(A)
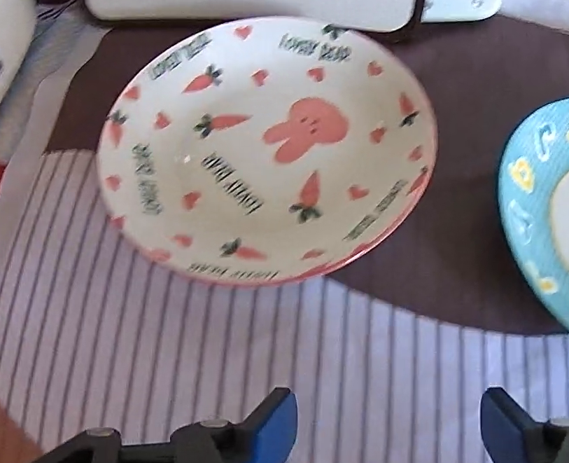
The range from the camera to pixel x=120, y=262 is 329 mm.
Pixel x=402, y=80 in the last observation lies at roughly 343 mm from the camera.
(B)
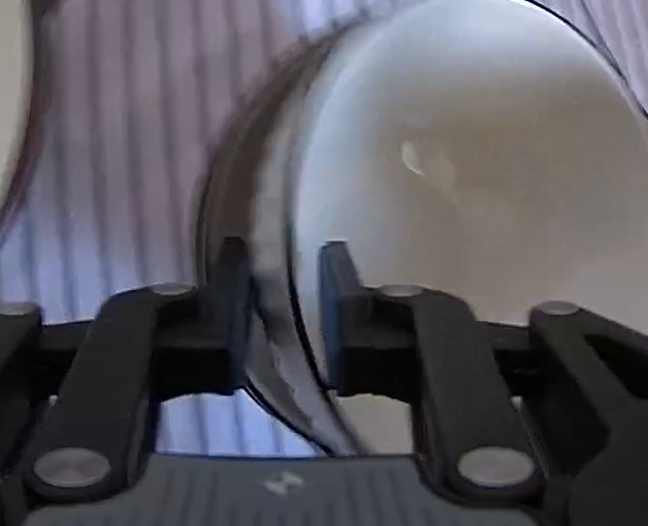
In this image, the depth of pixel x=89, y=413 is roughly 74 mm.
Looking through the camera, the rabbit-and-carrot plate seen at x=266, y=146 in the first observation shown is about 358 mm away.
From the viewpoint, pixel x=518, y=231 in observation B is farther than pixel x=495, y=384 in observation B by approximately 109 mm.
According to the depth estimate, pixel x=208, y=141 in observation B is 247 mm from the camera.
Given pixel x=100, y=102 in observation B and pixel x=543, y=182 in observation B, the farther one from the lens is pixel x=100, y=102 in observation B.
